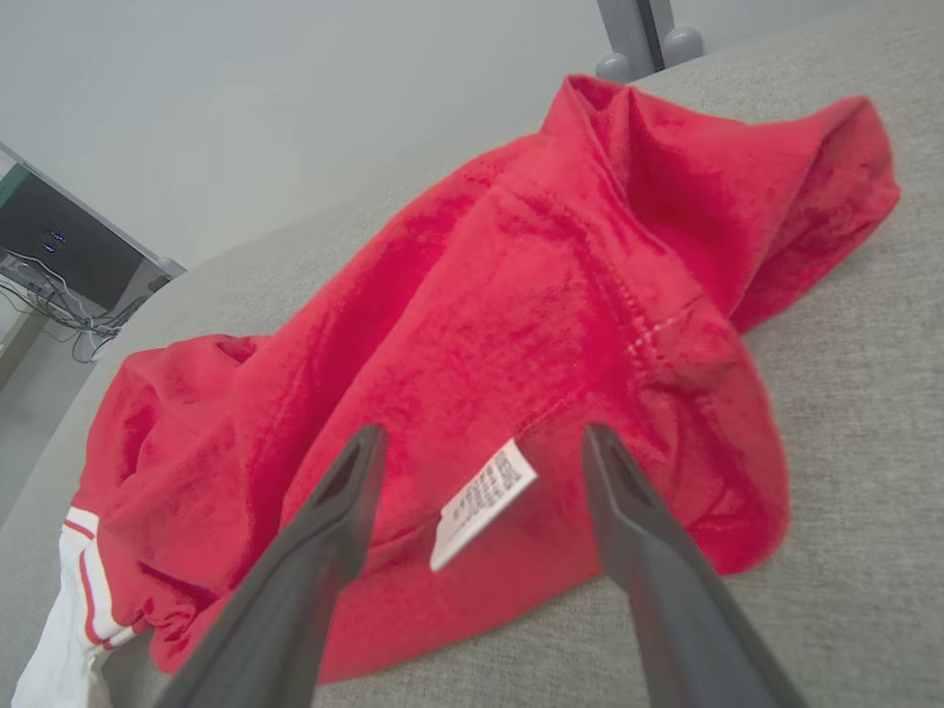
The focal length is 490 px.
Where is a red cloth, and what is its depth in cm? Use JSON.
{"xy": [542, 308], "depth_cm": 10.8}
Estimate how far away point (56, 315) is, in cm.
169.2
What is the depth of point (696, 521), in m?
0.113
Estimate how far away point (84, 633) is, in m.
0.209
